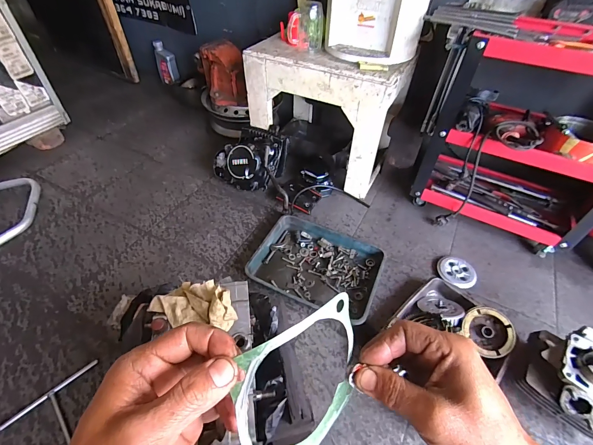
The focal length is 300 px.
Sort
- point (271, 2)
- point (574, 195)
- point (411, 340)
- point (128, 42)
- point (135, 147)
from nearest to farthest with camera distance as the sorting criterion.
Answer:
point (411, 340) → point (574, 195) → point (271, 2) → point (135, 147) → point (128, 42)

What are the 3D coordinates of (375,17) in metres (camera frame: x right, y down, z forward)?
(0.224, -0.583, 0.867)

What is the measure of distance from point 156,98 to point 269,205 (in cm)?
102.9

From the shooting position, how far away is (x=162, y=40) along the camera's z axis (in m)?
1.513

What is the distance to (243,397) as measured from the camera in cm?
19.2

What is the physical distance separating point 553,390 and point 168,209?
3.702 ft

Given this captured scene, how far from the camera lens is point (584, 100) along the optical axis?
93.6cm

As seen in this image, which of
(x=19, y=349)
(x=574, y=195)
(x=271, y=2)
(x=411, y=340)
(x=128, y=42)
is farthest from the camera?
(x=128, y=42)

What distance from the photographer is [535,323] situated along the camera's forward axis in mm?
820

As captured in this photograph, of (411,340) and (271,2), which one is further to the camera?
(271,2)

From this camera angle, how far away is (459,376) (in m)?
0.215

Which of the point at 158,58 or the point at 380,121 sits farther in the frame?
the point at 158,58

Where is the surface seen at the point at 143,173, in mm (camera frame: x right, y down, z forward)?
(-593, -190, 1180)

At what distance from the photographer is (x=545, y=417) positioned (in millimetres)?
659

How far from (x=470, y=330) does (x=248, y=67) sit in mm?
1001

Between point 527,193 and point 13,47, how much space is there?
1.829 m

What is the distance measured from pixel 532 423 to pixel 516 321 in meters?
0.249

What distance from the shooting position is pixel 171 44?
152.3 cm

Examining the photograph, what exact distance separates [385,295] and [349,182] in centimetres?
42.9

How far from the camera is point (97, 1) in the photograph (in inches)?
55.79

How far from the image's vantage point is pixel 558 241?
35.24 inches

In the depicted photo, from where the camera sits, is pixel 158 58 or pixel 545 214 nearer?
pixel 545 214

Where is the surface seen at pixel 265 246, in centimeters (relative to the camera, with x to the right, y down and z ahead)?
(-9.6, 7.3, 92.7)
